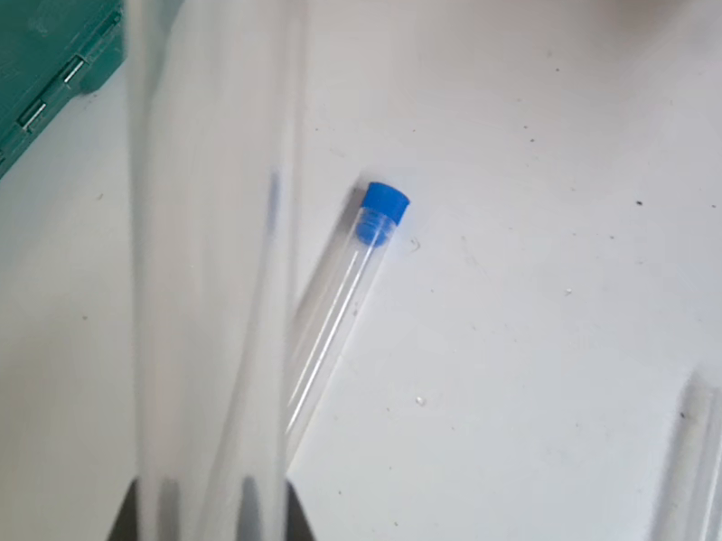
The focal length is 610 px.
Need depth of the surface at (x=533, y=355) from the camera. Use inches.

9.3 in.

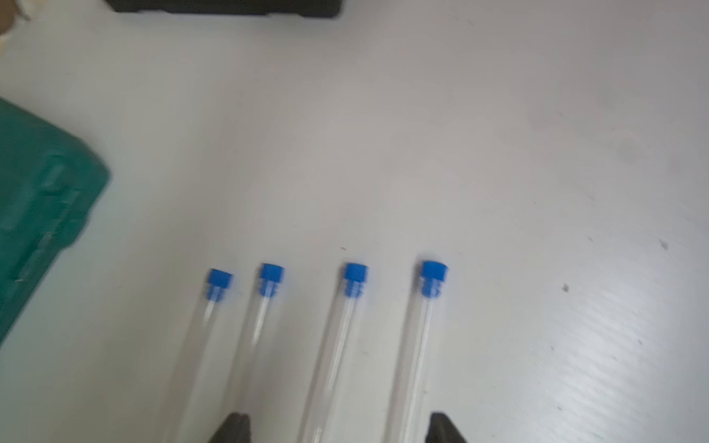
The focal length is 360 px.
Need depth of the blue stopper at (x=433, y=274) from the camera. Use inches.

9.3 in.

